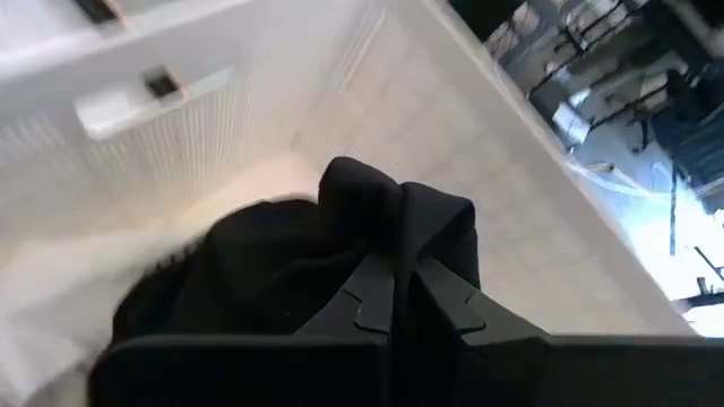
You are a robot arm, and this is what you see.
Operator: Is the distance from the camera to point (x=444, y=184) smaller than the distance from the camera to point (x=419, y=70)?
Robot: No
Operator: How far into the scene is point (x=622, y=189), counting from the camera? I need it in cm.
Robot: About 296.8 cm
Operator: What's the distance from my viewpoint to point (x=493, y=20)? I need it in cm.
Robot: About 221.3 cm
